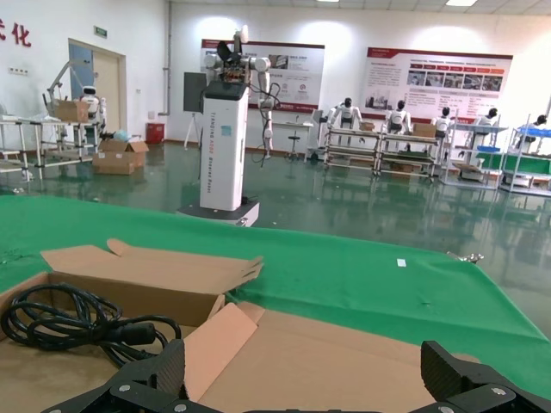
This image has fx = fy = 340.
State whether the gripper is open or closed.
Open
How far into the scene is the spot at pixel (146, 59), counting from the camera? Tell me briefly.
Depth: 657 cm.
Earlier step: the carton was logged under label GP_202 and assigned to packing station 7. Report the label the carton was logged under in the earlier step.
GP_202
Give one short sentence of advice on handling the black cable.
Grip the bundle securely and lift it slowly so the loops don't snag on the box flaps.
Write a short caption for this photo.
Robotics workshop with a green-covered table
